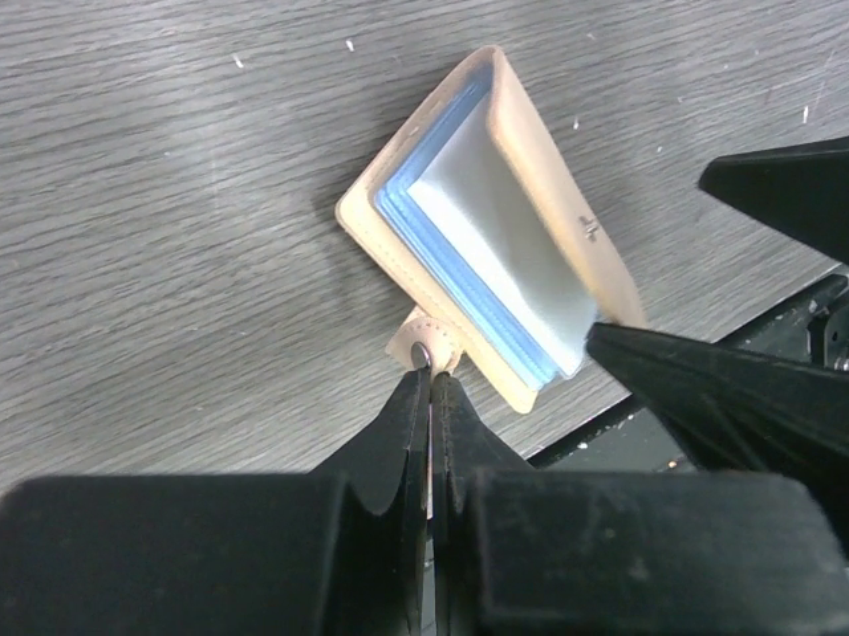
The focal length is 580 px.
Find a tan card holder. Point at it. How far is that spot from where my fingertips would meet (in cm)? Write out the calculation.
Where the fingertips would meet: at (425, 390), depth ≈ 14.9 cm
Tan card holder: at (498, 206), depth ≈ 17.8 cm
Forward = object depth − fingertip depth = 17.8 − 14.9 = 2.9 cm
Right of the fingertips ≈ 2.2 cm
Down from the fingertips ≈ -5.4 cm
Straight-line distance = √(forward² + right² + down²) = √(2.9² + 2.2² + (-5.4)²) = 6.5 cm
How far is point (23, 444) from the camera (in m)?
0.15
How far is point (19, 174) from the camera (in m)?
0.14
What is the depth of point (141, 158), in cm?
15.3
